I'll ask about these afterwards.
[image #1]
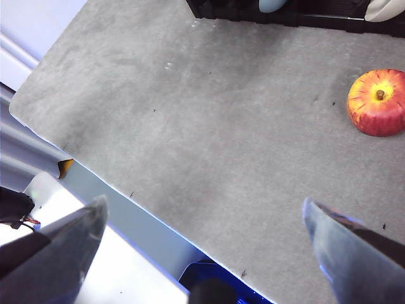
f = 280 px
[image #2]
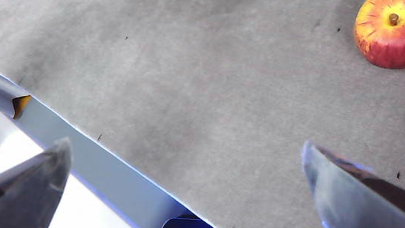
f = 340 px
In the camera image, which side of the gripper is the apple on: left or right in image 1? right
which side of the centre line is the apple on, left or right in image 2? right
